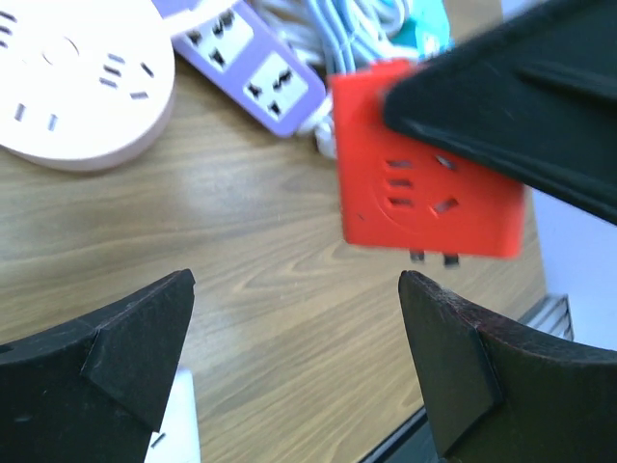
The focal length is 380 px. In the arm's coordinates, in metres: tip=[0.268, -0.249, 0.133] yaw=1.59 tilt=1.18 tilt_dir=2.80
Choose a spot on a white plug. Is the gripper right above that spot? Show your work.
White plug: pixel (174, 444)
Spot straight below the gripper: (179, 285)
Offset right in the picture ≈ -0.019 m
Offset up in the picture ≈ -0.078 m
Picture right, in the arm's axes = (cos(yaw), sin(yaw)) = (cos(1.59), sin(1.59)) = (-0.019, 1.000)
Picture up, in the arm's axes = (-sin(yaw), cos(yaw)) = (-1.000, -0.019)
Move = offset right * picture right + offset up * picture up = -0.019 * (-0.019, 1.000) + (-0.078) * (-1.000, -0.019) = (0.078, -0.018) m
Goal = tip + move = (0.268, -0.249) + (0.078, -0.018) = (0.346, -0.267) m
Length of the move = sqrt(0.078^2 + (-0.018)^2) = 0.080 m
Lined up (within 0.02 m)? 0.080 >= 0.02, so no
